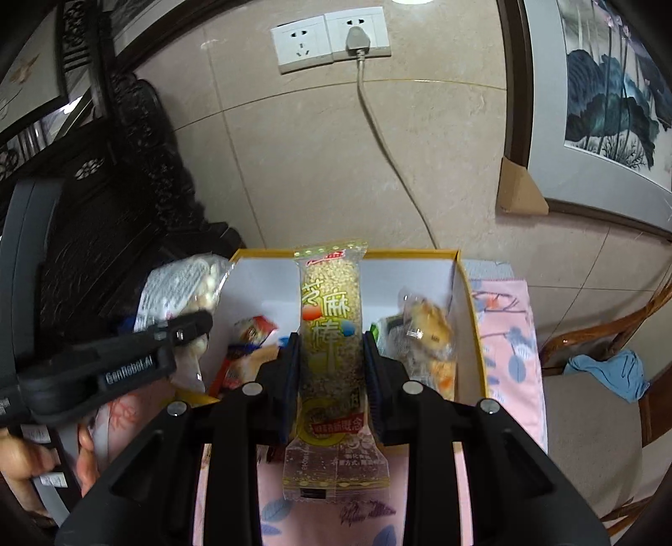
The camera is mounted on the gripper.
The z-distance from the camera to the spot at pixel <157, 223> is 467 millimeters.
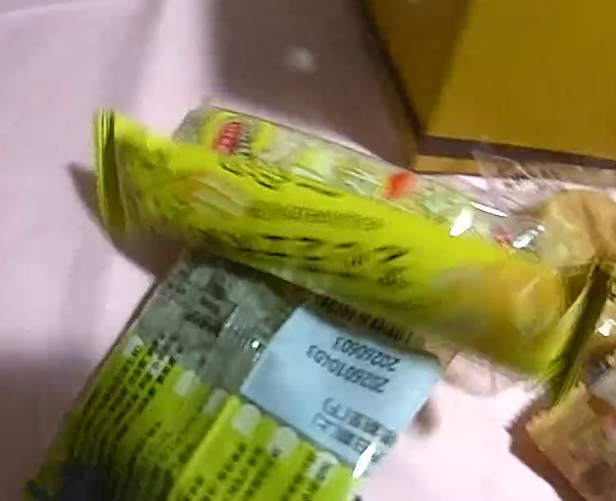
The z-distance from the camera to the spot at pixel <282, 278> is 112 millimeters.
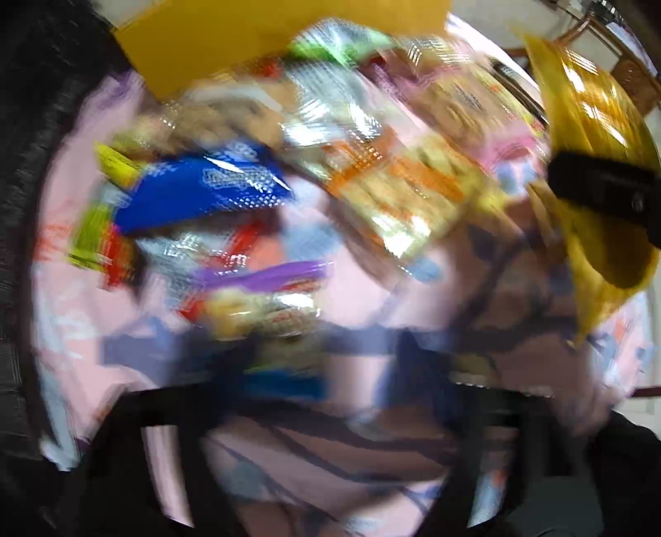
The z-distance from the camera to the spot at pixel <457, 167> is 126 millimeters.
